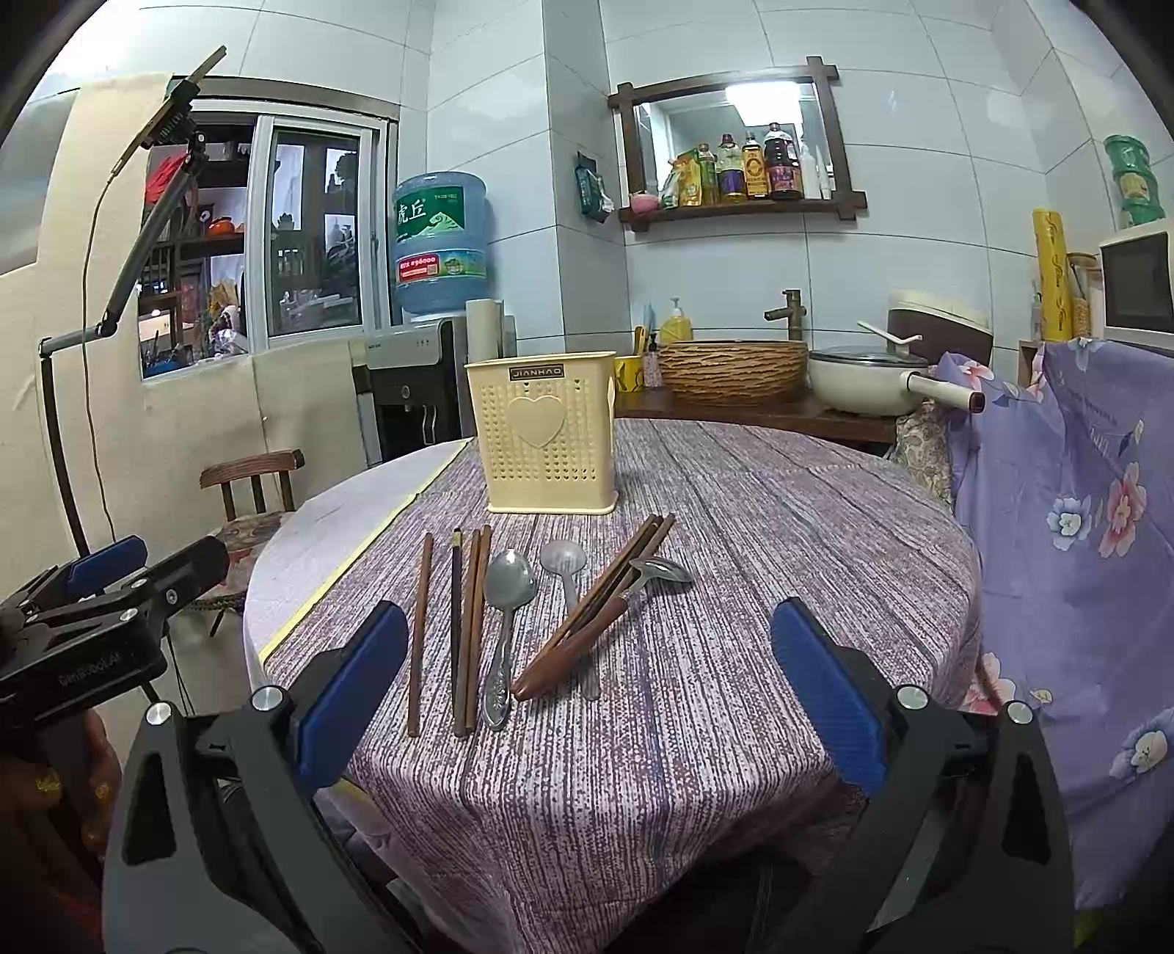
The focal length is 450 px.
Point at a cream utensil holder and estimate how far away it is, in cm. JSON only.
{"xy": [540, 409], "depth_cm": 42.0}
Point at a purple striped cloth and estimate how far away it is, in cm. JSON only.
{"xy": [532, 836], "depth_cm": 14.7}
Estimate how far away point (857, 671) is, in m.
0.074
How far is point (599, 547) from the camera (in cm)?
37.7
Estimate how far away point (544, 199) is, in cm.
103.0
